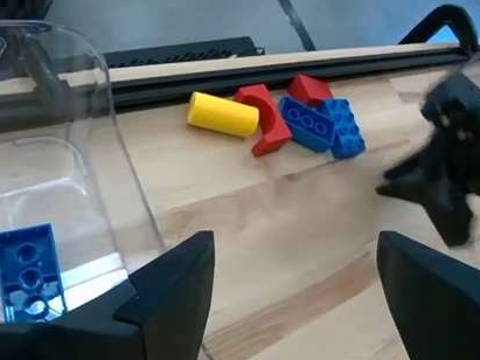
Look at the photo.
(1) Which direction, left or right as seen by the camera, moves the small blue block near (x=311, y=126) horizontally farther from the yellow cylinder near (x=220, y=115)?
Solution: right
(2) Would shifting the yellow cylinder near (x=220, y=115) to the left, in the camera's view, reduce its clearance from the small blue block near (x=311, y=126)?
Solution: no
